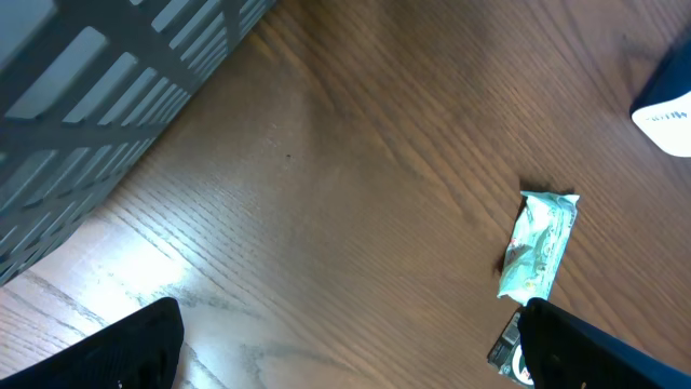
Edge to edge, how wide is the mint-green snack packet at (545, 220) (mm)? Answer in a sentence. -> The real width of the mint-green snack packet at (545, 220) is roughly 50 mm.
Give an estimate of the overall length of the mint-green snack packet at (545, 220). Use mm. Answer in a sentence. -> The overall length of the mint-green snack packet at (545, 220) works out to 109 mm.
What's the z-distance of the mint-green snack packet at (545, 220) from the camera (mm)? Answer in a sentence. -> The depth of the mint-green snack packet at (545, 220) is 332 mm.
